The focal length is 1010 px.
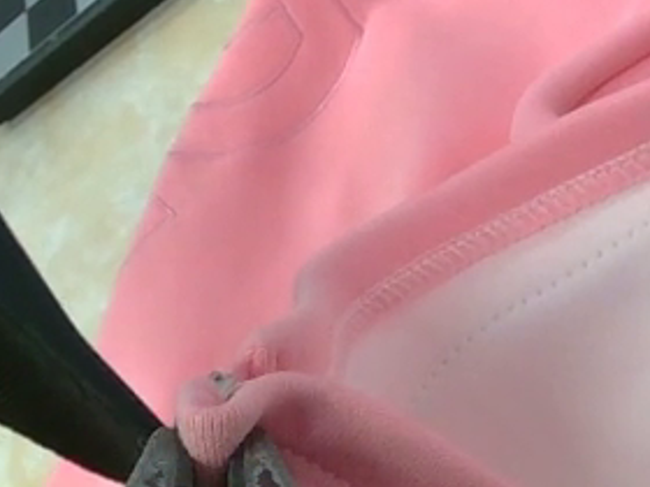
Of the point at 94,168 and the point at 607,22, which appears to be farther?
the point at 94,168

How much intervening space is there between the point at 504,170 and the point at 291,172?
6.44 inches

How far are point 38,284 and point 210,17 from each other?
32.0 centimetres

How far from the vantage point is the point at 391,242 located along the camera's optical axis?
228mm

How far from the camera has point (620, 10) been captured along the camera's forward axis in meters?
0.327

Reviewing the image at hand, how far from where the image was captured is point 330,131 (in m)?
0.385

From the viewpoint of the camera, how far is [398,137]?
35.8 centimetres

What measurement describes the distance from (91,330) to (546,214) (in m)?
0.246

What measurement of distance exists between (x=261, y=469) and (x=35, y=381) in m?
0.064

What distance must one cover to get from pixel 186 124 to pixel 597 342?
0.209 meters

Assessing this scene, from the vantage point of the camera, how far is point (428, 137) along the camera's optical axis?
13.73 inches

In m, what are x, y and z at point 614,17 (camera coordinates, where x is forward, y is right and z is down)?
(0.327, 0.090, -0.070)

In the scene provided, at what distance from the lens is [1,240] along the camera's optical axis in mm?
168

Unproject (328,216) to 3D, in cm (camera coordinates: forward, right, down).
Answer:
(36.4, 0.1, -0.9)

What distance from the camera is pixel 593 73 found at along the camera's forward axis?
0.972ft

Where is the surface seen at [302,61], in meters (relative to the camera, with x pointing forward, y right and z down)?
(0.390, -0.009, -0.069)

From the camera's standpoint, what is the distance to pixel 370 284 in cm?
22.8

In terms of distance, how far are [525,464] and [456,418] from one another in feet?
0.058

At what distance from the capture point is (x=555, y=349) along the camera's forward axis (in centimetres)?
22.5

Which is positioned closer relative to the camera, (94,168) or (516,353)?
(516,353)

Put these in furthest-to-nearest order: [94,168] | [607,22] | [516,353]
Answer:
[94,168] > [607,22] > [516,353]

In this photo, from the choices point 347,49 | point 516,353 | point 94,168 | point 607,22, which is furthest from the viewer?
point 94,168

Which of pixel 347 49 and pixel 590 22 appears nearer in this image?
pixel 590 22
